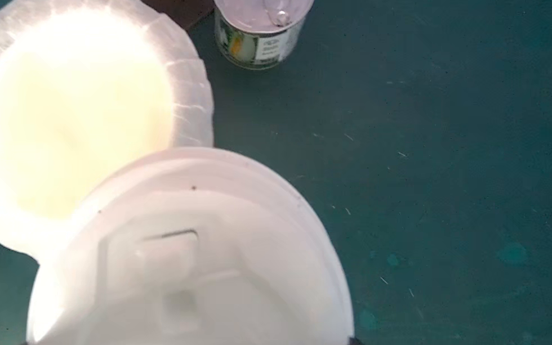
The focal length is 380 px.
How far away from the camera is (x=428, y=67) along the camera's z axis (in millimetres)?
369

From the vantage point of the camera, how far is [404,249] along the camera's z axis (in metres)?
0.335

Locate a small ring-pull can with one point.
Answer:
[262,5]

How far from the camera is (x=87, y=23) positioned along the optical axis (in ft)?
0.488

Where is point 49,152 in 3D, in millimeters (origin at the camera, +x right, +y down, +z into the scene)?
(-95, -8, 141)

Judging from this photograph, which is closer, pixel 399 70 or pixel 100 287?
pixel 100 287

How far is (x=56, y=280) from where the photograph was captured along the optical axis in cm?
8.4

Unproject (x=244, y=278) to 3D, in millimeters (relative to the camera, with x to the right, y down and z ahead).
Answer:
(-8, 23, 91)

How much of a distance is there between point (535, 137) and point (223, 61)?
259mm

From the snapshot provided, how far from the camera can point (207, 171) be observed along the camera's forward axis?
0.303ft

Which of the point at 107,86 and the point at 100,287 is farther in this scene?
the point at 107,86

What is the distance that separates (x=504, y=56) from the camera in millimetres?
381

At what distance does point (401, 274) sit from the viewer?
331 millimetres

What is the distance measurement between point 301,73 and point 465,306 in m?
0.211

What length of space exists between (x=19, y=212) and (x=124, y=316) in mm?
86

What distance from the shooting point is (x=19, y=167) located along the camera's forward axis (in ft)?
0.454

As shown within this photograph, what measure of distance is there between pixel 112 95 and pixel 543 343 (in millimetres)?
348
